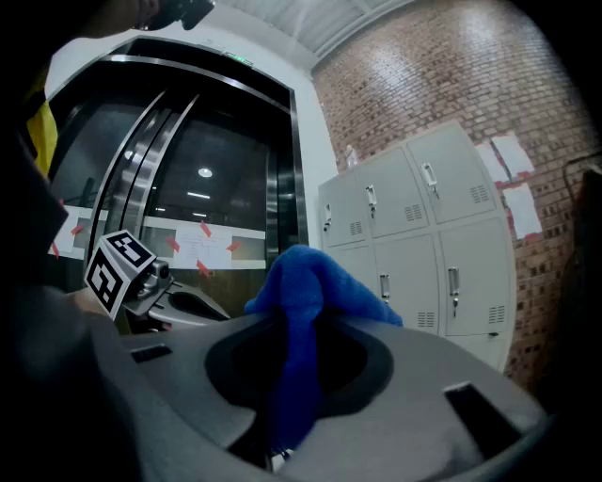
Which has the larger depth value, point (271, 159) or point (239, 204)? point (271, 159)
Which sits further from the lens, point (266, 313) or point (295, 124)? point (295, 124)
Looking at this photo, what's the depth of point (231, 179) (inches)? A rough figure will do. Spell it out. thirty-four inches
Hey, which is nearer the camera, point (209, 243) or point (419, 179)? point (419, 179)
